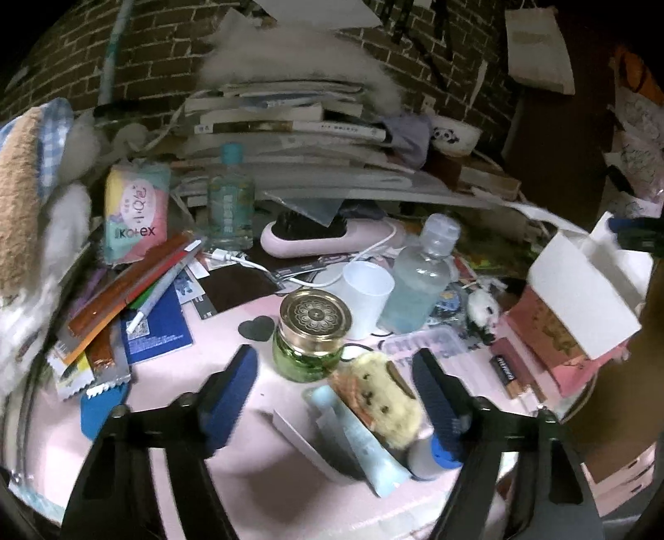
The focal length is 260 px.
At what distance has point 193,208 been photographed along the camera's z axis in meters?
0.251

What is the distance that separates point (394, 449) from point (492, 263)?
334mm

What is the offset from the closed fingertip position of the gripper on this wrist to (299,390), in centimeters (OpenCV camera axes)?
(-2.0, 3.6, 2.7)

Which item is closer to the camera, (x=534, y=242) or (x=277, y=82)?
(x=277, y=82)

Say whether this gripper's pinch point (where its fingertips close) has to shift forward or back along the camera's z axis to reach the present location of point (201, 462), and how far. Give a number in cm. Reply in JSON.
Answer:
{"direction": "back", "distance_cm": 8.4}

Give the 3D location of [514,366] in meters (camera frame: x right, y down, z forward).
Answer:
(0.177, 0.080, 0.190)

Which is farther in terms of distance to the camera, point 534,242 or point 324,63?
point 534,242

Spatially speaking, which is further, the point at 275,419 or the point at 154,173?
the point at 154,173

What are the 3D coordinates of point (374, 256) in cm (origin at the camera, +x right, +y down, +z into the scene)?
(5.4, -3.4, 30.9)

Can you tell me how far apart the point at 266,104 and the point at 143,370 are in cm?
28.7

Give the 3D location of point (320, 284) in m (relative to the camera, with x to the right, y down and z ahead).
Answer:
(-0.010, 0.001, 0.243)

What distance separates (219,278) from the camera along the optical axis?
0.717 ft

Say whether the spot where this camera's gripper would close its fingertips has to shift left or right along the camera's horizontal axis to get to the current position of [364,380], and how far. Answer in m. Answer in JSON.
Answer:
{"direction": "right", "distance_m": 0.021}

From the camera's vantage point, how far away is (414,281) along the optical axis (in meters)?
0.183

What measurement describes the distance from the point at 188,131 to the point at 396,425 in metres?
0.399

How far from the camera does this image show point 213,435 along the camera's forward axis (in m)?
0.061

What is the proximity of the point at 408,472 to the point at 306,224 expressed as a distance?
0.759 feet

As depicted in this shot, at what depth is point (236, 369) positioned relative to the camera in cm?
8.6

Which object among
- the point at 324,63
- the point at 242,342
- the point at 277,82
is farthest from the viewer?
the point at 324,63

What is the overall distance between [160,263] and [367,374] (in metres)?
0.194

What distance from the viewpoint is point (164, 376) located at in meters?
0.135

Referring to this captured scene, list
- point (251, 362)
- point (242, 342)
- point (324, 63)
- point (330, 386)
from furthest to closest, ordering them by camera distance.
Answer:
1. point (324, 63)
2. point (242, 342)
3. point (330, 386)
4. point (251, 362)

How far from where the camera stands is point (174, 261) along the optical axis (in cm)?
20.0

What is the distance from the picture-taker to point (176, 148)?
0.827ft

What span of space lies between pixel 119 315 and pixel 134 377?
0.184ft

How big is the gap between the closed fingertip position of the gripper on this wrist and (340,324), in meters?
0.022

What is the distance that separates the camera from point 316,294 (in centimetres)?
16.3
